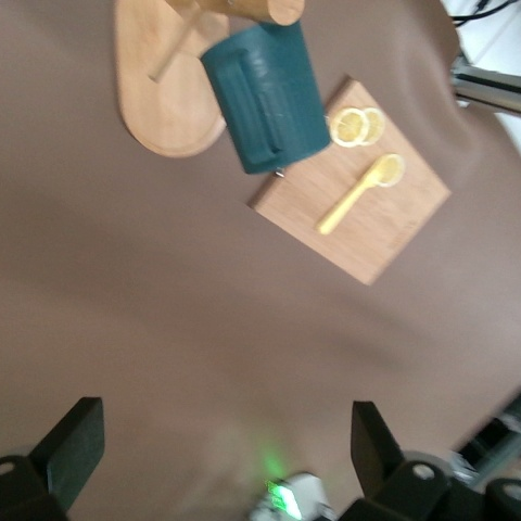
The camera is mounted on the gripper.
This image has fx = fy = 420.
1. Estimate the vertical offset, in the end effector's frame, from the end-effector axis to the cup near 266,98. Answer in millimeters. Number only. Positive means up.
167
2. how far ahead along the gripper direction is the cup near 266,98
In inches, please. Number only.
5.7
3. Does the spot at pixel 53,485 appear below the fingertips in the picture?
yes
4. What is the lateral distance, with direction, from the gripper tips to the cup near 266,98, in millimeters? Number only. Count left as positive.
-18
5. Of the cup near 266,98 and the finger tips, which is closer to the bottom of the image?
the finger tips
